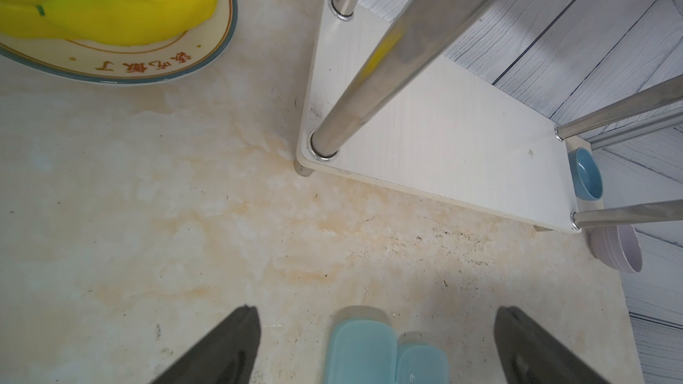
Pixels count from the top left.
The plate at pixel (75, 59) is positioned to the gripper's left.
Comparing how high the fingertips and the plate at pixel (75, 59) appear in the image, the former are lower.
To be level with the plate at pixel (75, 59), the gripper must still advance 0.152 m.
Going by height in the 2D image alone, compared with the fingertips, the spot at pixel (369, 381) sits lower.
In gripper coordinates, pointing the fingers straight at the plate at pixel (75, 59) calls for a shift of 0.229 m to the left and 0.070 m up.
